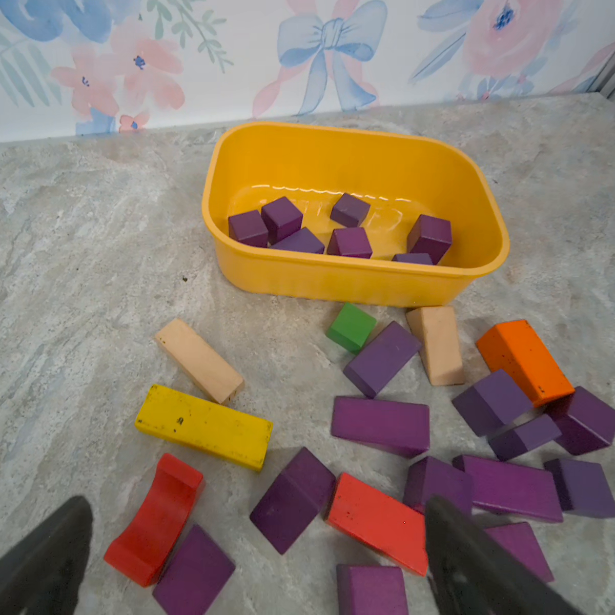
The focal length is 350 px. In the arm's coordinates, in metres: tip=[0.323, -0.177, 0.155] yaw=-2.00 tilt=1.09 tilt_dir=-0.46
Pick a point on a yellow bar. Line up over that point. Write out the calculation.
Yellow bar: at (175, 417)
Spot straight below the gripper: (247, 543)
Offset right in the image ≈ -0.049 m
Offset up in the image ≈ 0.067 m
Image right, in the arm's axes = (cos(yaw), sin(yaw)) = (cos(-2.00), sin(-2.00)) = (-0.416, -0.909)
Image up, in the arm's axes = (-sin(yaw), cos(yaw)) = (0.909, -0.416)
Move = offset right * image right + offset up * image up = -0.049 * (-0.416, -0.909) + 0.067 * (0.909, -0.416) = (0.081, 0.017) m
Goal = tip + move = (0.323, -0.177) + (0.081, 0.017) = (0.404, -0.160) m
Length of the move = sqrt(0.081^2 + 0.017^2) = 0.083 m
Lined up before moving (within 0.02 m)? 0.083 >= 0.02, so no
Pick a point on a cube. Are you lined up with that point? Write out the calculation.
Cube: at (585, 496)
Spot straight below the gripper: (247, 543)
Offset right in the image ≈ 0.218 m
Offset up in the image ≈ 0.023 m
Image right, in the arm's axes = (cos(yaw), sin(yaw)) = (cos(-2.00), sin(-2.00)) = (-0.416, -0.909)
Image up, in the arm's axes = (-sin(yaw), cos(yaw)) = (0.909, -0.416)
Move = offset right * image right + offset up * image up = 0.218 * (-0.416, -0.909) + 0.023 * (0.909, -0.416) = (-0.070, -0.208) m
Goal = tip + move = (0.323, -0.177) + (-0.070, -0.208) = (0.253, -0.385) m
Length of the move = sqrt((-0.070)^2 + (-0.208)^2) = 0.219 m
Lined up (within 0.02 m)? 0.219 >= 0.02, so no
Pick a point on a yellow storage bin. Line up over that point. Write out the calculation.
Yellow storage bin: at (414, 176)
Spot straight below the gripper: (247, 543)
Offset right in the image ≈ 0.167 m
Offset up in the image ≈ 0.299 m
Image right, in the arm's axes = (cos(yaw), sin(yaw)) = (cos(-2.00), sin(-2.00)) = (-0.416, -0.909)
Image up, in the arm's axes = (-sin(yaw), cos(yaw)) = (0.909, -0.416)
Move = offset right * image right + offset up * image up = 0.167 * (-0.416, -0.909) + 0.299 * (0.909, -0.416) = (0.202, -0.276) m
Goal = tip + move = (0.323, -0.177) + (0.202, -0.276) = (0.525, -0.453) m
Length of the move = sqrt(0.202^2 + (-0.276)^2) = 0.342 m
Lined up before moving (within 0.02 m)? 0.342 >= 0.02, so no
